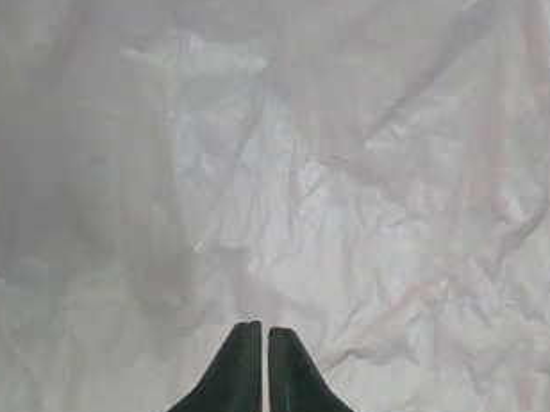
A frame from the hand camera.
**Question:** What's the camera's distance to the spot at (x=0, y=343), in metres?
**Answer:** 0.183 metres

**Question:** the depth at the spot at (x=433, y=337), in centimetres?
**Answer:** 23.3 centimetres

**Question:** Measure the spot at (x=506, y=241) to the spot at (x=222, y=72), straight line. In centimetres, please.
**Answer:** 10.3 centimetres

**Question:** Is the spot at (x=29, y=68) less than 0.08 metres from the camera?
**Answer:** nope

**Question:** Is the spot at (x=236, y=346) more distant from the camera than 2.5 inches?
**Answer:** yep

